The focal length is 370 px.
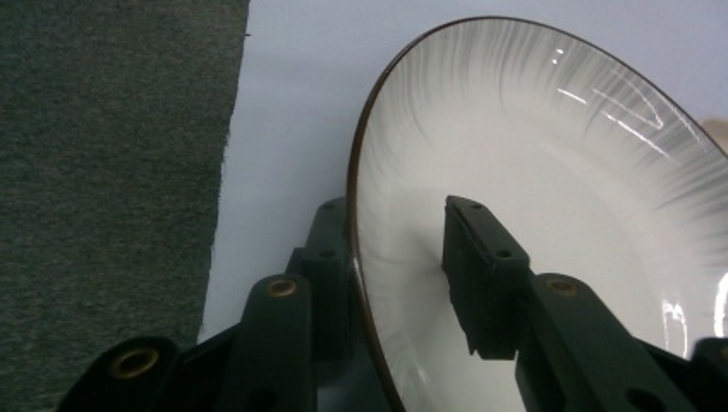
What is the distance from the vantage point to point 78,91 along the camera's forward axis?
0.757 metres

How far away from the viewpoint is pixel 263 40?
0.453 ft

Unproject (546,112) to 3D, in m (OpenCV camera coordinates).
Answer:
(0.076, -0.039, 0.155)

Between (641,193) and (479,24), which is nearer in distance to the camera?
(479,24)

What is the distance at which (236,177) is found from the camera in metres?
0.113

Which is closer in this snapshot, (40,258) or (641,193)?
(641,193)

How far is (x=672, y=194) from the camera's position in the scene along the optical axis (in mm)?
157

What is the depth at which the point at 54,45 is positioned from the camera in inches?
30.72

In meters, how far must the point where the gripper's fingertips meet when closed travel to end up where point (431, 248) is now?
0.013

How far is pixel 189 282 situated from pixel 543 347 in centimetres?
71.8

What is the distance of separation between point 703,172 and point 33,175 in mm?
905

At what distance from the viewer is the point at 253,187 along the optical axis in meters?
0.113

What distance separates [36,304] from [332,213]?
0.742 m

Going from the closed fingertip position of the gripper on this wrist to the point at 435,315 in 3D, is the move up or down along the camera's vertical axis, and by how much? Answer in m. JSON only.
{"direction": "down", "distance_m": 0.021}

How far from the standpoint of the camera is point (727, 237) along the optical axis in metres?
0.148

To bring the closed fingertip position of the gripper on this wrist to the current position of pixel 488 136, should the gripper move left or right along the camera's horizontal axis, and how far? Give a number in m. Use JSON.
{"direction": "right", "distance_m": 0.039}

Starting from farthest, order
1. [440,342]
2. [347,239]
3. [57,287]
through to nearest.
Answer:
1. [57,287]
2. [440,342]
3. [347,239]

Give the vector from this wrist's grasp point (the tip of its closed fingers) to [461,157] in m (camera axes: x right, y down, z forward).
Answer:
(0.023, -0.024, 0.014)

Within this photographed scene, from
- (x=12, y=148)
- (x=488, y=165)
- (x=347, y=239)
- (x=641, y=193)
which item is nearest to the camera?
(x=347, y=239)

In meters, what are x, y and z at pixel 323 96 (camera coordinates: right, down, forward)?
(-0.015, -0.040, 0.137)

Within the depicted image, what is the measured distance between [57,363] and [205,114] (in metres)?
0.528

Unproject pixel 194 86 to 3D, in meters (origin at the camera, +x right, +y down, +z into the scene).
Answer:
(-0.387, -0.272, 0.846)

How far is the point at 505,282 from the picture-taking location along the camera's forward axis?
0.070m

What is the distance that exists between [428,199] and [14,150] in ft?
2.870

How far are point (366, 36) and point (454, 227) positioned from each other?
0.104 metres

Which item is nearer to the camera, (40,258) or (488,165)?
(488,165)

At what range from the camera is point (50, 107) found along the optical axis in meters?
0.728
